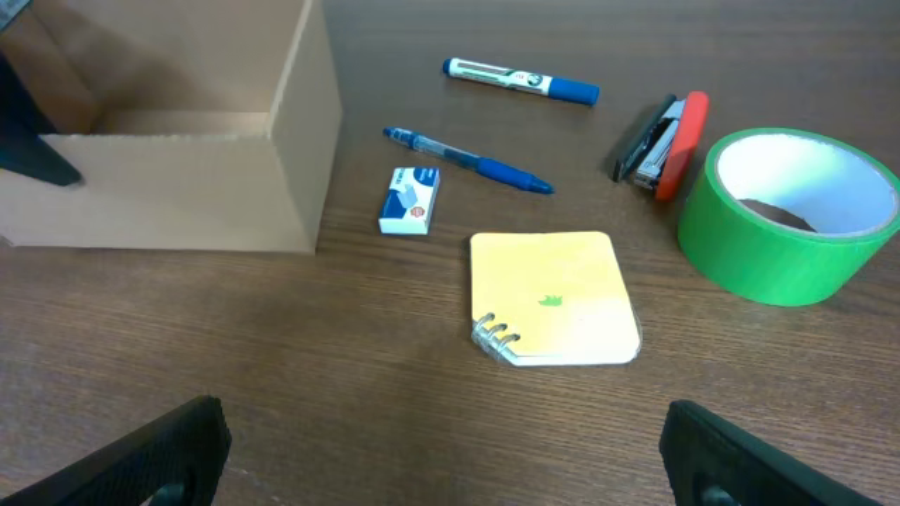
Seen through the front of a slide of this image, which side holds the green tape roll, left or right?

Right.

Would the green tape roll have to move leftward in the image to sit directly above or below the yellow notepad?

Yes.

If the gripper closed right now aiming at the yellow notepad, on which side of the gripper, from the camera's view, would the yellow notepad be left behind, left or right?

Right.

